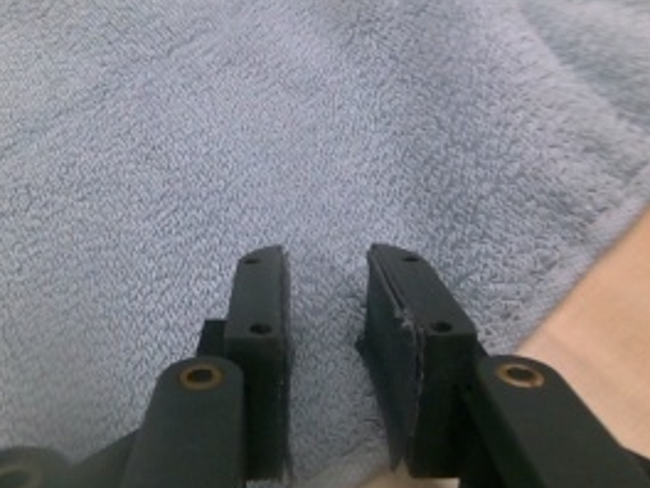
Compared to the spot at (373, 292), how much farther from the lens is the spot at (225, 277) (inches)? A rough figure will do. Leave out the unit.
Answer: 1
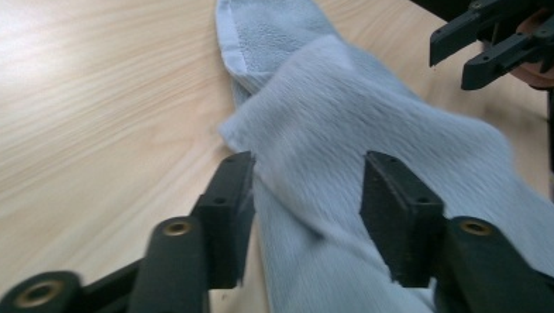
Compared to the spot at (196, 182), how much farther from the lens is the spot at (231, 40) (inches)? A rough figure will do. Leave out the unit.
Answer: 3
